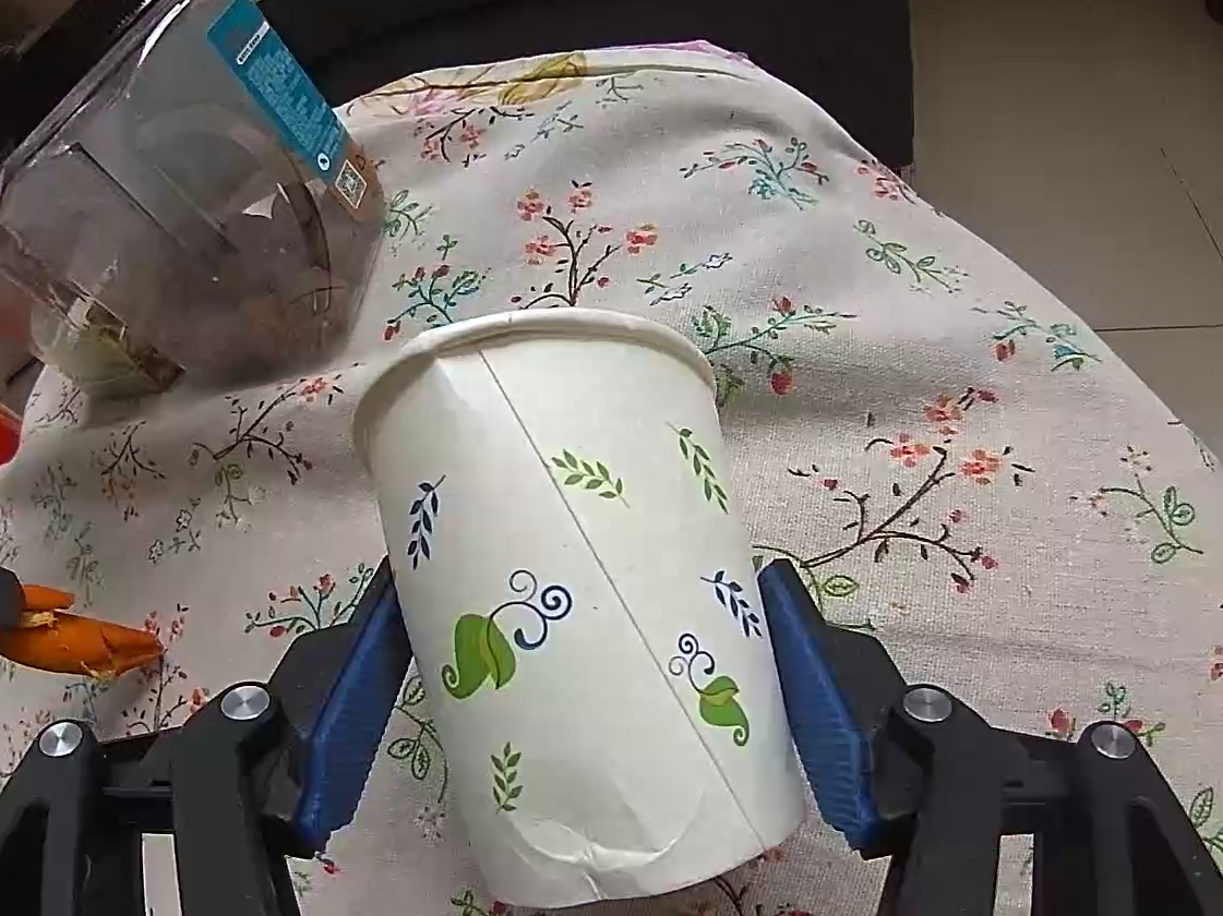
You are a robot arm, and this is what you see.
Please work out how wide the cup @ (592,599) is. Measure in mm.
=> approx. 52 mm
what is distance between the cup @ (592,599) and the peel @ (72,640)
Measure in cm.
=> approx. 19.3 cm
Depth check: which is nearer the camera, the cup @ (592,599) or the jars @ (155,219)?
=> the cup
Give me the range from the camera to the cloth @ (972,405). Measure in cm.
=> approx. 15.8 cm
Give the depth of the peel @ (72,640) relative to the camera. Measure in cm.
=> approx. 16.1 cm
